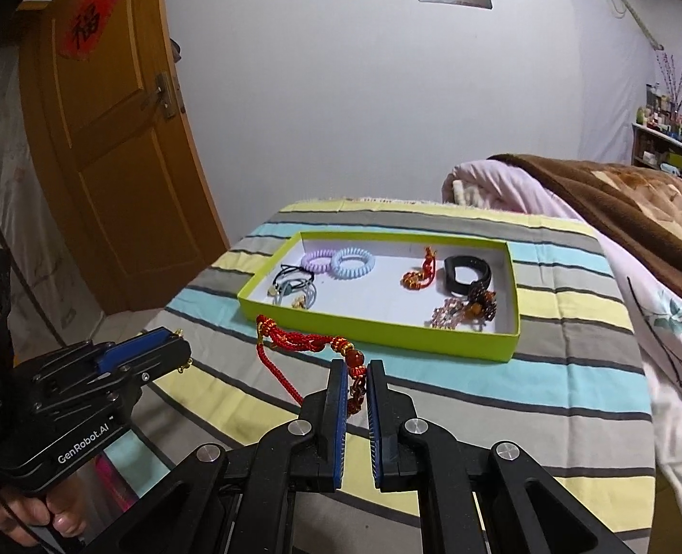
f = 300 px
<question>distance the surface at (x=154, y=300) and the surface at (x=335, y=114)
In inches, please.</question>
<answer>50.0 inches</answer>
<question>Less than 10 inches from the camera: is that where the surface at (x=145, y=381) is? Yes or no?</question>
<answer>Yes</answer>
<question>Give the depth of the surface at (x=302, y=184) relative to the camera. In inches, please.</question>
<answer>53.4 inches</answer>
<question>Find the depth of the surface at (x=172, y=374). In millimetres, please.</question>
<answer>272 millimetres</answer>
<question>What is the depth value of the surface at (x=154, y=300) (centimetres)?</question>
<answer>131.4 centimetres</answer>
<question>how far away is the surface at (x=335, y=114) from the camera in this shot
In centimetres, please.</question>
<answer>117.7 centimetres</answer>
